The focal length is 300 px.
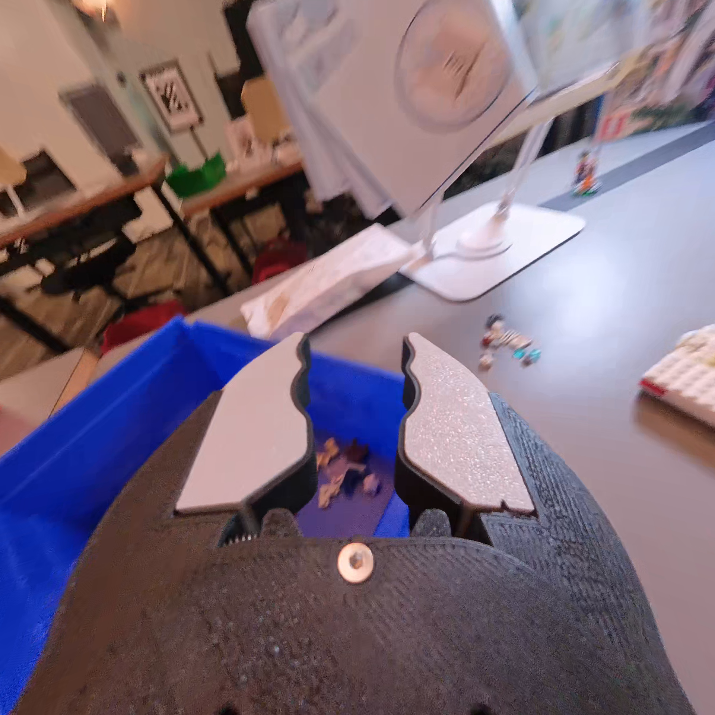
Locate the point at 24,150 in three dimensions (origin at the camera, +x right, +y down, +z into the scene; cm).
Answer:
(-333.7, -207.6, 300.5)

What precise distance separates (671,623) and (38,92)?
16.174ft

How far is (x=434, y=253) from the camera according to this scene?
438mm

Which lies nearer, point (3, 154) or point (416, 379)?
point (416, 379)

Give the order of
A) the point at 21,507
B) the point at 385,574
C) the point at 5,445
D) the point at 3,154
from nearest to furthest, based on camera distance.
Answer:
the point at 385,574, the point at 21,507, the point at 5,445, the point at 3,154

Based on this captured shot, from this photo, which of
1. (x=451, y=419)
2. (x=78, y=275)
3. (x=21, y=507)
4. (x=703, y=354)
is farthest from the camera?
(x=78, y=275)

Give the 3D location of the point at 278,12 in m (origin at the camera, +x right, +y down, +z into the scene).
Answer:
(-0.056, -0.247, 0.214)

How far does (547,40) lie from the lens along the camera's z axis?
0.868 ft

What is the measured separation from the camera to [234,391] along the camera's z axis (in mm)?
92

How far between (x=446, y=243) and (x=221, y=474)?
18.55 inches

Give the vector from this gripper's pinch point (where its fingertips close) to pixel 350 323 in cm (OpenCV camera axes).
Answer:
(-0.9, -3.6, 25.6)

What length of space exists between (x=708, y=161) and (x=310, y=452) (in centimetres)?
69.2

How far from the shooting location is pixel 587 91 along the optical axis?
29.2cm

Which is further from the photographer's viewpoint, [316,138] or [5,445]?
[5,445]

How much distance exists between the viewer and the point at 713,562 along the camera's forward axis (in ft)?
0.547

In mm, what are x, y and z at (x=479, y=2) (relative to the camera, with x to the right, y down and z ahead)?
(89, -258, 218)

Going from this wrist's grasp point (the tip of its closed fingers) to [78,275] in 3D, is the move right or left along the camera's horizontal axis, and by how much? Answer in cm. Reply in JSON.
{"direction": "left", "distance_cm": 168.3}

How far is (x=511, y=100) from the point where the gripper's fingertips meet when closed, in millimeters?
236

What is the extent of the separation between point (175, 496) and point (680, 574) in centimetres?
25.9

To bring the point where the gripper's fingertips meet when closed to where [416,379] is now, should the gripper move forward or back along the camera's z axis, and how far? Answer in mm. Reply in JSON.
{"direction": "back", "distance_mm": 46}

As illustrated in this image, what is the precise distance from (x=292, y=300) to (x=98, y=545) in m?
0.360

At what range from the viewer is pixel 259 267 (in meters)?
1.793

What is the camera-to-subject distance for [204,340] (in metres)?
0.319

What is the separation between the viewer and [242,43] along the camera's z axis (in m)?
1.121

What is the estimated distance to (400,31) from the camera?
22.6 centimetres

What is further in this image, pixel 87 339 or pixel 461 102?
pixel 87 339

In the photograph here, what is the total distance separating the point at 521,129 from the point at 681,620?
395 millimetres
